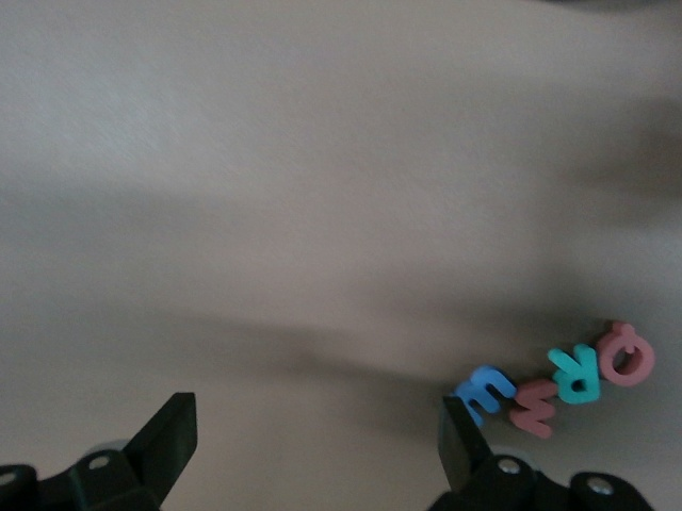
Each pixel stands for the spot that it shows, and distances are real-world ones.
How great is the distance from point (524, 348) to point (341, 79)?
192 millimetres

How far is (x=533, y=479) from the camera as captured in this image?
100 mm

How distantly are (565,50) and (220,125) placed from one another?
19.8 centimetres

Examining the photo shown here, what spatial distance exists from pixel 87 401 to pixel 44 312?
0.06m

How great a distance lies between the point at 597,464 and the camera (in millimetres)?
262

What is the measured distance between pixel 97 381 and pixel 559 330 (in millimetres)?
281

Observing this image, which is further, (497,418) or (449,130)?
(497,418)

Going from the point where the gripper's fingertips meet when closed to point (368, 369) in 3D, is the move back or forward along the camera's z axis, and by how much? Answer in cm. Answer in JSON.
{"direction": "forward", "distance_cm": 8.5}

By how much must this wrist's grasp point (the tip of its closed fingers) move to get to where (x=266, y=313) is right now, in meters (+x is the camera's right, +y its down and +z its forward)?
(-0.035, -0.031, 0.079)

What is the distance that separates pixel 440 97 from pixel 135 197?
18.1 cm

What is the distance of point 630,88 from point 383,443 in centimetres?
25.5

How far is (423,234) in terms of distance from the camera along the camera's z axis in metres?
0.24

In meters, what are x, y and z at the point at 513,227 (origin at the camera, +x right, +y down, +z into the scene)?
(0.099, -0.019, 0.242)

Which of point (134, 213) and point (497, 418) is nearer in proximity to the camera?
point (134, 213)

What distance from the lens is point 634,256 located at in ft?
0.81

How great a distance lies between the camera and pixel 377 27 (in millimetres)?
226

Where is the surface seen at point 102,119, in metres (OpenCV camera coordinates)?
(-0.134, -0.078, 0.227)

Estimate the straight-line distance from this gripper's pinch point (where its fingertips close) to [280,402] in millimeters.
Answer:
94

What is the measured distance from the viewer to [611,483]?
94mm

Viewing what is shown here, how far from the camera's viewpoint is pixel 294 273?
241 mm

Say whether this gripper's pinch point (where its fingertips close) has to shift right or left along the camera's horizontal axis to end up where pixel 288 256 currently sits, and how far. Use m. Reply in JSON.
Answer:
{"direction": "left", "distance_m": 0.022}

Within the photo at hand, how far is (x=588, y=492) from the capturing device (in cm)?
9.4

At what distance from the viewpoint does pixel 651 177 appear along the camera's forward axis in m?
0.24

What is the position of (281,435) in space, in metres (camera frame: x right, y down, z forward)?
(-0.038, 0.108, 0.253)
